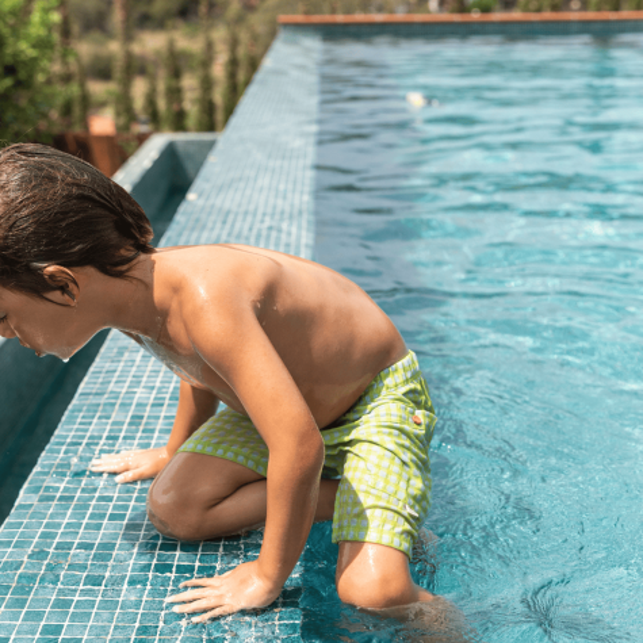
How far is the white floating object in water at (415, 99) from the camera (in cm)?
925.4
